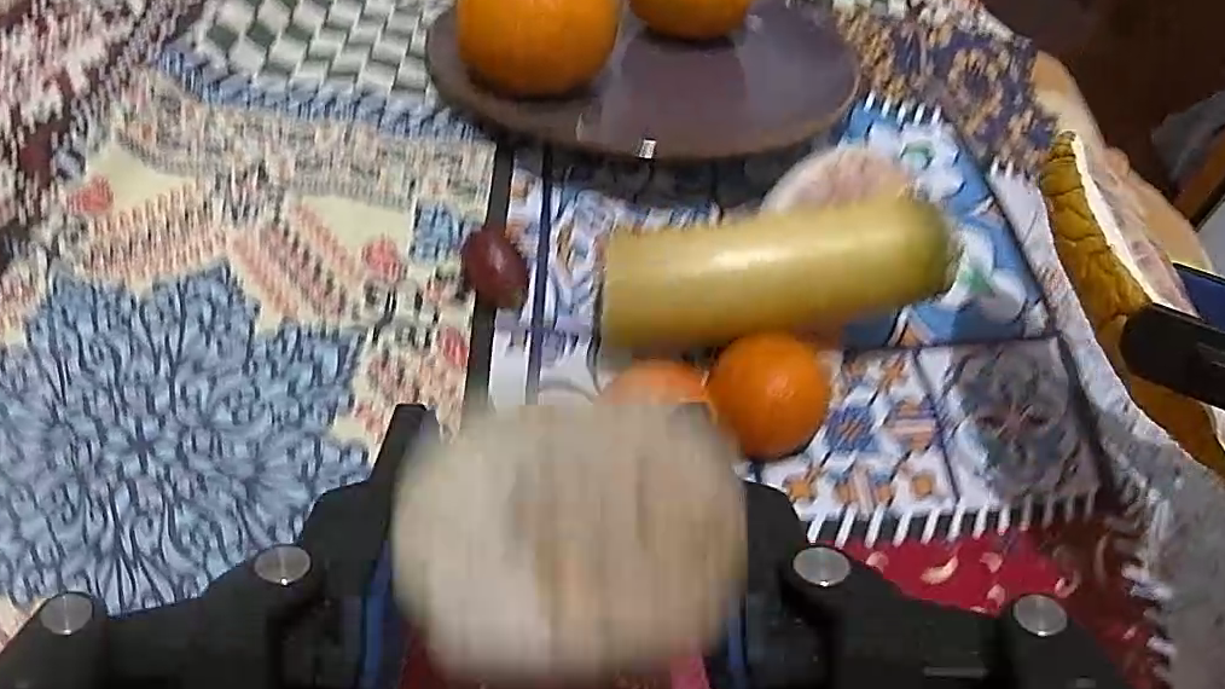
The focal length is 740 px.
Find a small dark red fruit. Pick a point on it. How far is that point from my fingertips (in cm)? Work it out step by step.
Where the fingertips would meet: at (555, 430), depth ≈ 13.1 cm
Small dark red fruit: at (493, 267), depth ≈ 23.1 cm
Forward = object depth - fingertip depth = 23.1 - 13.1 = 10.0 cm
Right of the fingertips ≈ -2.0 cm
Down from the fingertips ≈ -2.5 cm
Straight-line distance = sqrt(forward^2 + right^2 + down^2) = sqrt(10.0^2 + (-2.0)^2 + (-2.5)^2) = 10.5 cm
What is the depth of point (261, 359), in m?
0.204
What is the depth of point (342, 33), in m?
0.329
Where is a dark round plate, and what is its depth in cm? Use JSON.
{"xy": [747, 85], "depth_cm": 32.5}
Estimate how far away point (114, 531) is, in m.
0.156
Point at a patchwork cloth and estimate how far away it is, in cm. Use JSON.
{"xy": [167, 208], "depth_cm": 23.0}
